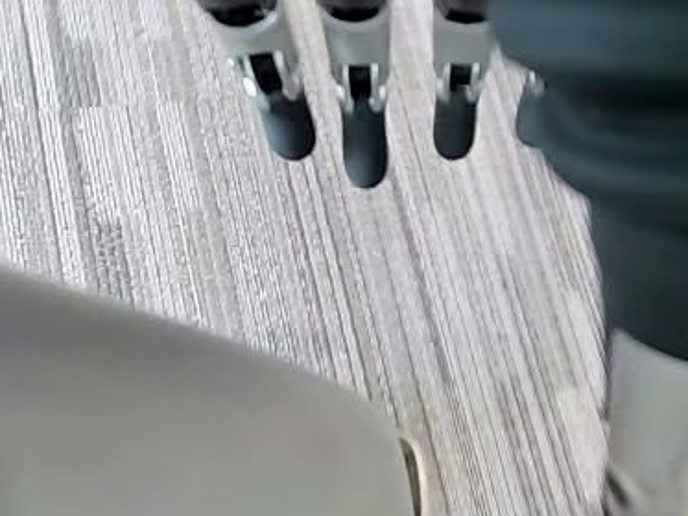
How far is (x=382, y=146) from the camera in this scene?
0.533 ft

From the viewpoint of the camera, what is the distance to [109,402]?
0.124 m

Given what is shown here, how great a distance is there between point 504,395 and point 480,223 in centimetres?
17.5

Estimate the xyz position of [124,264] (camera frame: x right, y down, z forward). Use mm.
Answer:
(-180, 6, 495)

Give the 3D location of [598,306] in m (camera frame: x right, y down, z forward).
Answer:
(0.268, 0.051, 0.557)

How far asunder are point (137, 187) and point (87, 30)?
0.156 meters

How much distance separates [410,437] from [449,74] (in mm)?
398

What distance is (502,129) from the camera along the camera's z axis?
0.602 metres

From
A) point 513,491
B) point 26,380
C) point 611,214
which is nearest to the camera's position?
point 611,214

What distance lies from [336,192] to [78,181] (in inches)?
8.55

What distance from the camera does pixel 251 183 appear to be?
536 millimetres

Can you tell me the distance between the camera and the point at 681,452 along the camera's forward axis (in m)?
0.074

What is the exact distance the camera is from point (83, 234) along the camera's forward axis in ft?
1.627

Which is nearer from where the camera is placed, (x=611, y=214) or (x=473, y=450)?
(x=611, y=214)

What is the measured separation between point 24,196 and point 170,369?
426 mm

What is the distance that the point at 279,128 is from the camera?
15.6 centimetres

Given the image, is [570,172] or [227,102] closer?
[570,172]

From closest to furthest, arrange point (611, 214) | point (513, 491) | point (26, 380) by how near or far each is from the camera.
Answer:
point (611, 214) → point (26, 380) → point (513, 491)

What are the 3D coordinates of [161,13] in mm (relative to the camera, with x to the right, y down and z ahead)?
(-170, -232, 568)

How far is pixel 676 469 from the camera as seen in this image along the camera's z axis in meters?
0.076

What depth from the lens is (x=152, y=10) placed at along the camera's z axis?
22.33 inches

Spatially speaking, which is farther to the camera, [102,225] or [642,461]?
[102,225]
